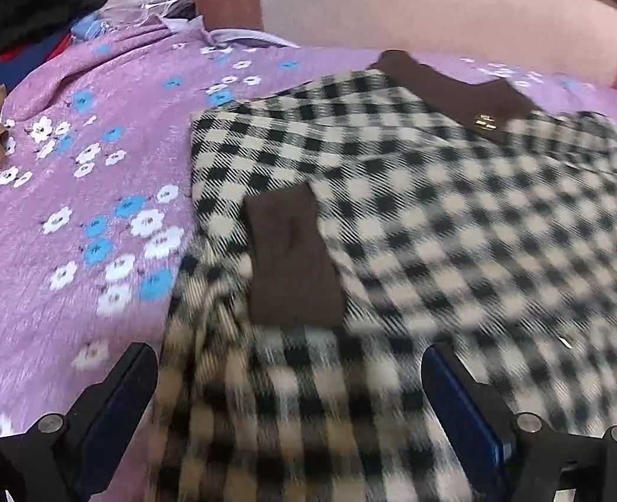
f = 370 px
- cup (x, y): not in the image
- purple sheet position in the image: [55, 205]
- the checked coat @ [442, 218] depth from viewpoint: 21.7 centimeters
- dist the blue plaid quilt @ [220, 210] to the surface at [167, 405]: not in the image
